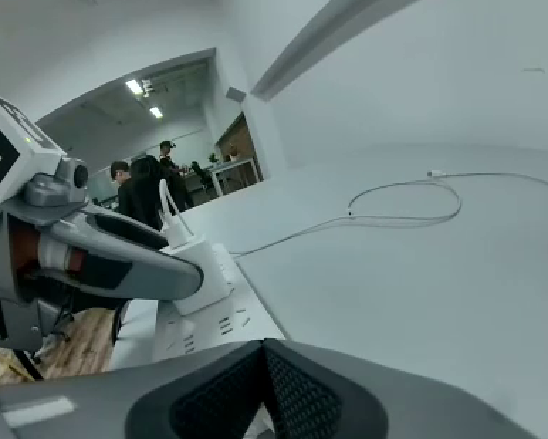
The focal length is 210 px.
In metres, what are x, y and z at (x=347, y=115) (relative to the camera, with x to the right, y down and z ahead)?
(0.459, -0.657, 1.250)

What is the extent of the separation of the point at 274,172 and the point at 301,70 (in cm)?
125.1

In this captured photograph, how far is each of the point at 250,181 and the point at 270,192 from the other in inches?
149.75

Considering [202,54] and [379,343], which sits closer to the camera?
[379,343]

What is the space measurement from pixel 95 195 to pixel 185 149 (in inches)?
97.28

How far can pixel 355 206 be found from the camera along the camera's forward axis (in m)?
0.345

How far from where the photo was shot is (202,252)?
0.513ft

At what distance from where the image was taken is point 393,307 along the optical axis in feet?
0.473

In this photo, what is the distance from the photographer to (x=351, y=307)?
6.22 inches

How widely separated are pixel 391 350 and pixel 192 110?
5.611 metres

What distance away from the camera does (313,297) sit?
0.181 metres

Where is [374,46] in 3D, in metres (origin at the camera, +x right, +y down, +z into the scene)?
(0.489, -0.858, 0.844)

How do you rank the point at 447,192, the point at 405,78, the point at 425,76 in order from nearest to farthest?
the point at 447,192 → the point at 425,76 → the point at 405,78

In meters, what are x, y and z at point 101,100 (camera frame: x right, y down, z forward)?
(-3.528, -2.533, 3.396)

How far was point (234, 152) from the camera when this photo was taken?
4499 mm

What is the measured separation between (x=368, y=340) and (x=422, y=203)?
248 millimetres

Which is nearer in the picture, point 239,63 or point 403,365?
point 403,365

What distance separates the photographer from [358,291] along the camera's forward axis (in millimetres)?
172

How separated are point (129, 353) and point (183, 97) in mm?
5650

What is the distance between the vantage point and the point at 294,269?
0.229 meters

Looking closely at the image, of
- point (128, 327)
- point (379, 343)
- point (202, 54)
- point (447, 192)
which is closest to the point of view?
point (379, 343)

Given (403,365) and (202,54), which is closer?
(403,365)

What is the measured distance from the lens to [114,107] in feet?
12.689
